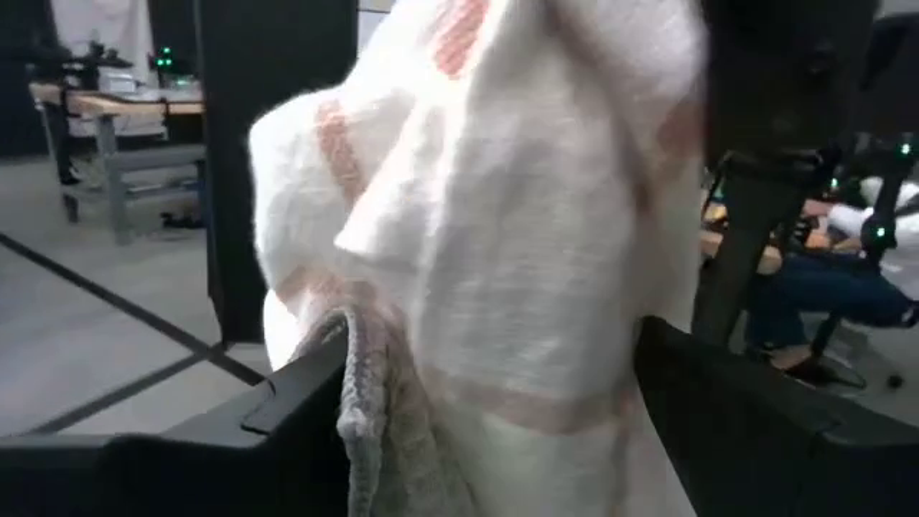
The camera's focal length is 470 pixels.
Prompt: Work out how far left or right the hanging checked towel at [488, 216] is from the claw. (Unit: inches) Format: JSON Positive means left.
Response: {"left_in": 0.2}

